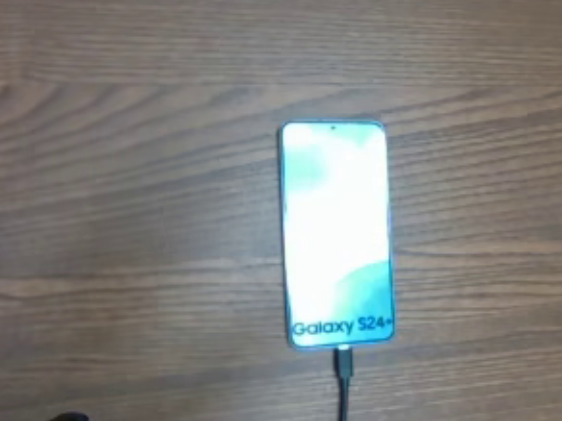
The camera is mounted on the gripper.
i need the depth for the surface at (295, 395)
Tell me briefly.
It's roughly 436 millimetres from the lens.

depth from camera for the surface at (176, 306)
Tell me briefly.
That's 435 millimetres.

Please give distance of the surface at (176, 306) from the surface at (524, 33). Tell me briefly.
Approximately 341 millimetres.

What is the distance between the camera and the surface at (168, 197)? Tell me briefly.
Roughly 442 millimetres from the viewpoint.

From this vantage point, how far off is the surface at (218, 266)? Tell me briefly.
Depth: 440 millimetres.

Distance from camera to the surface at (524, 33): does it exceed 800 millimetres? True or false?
false

